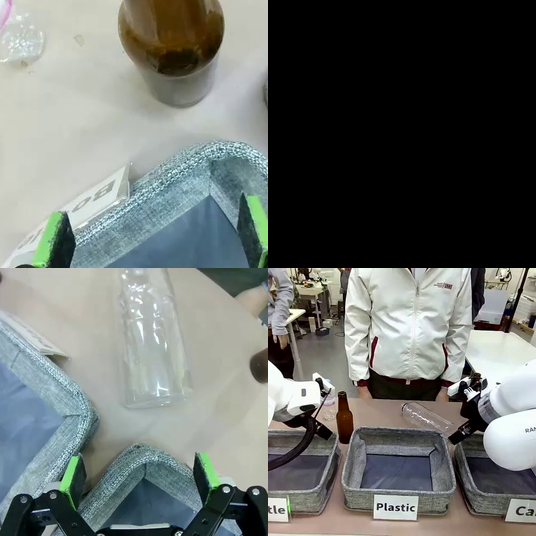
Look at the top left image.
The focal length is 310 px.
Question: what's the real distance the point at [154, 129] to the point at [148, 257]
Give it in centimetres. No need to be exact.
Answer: Approx. 10 cm.

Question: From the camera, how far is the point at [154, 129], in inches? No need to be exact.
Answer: Approx. 10 in.

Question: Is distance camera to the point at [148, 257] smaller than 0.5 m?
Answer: Yes.

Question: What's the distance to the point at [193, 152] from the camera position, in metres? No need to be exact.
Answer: Approx. 0.17 m.

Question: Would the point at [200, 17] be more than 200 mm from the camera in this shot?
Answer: No.

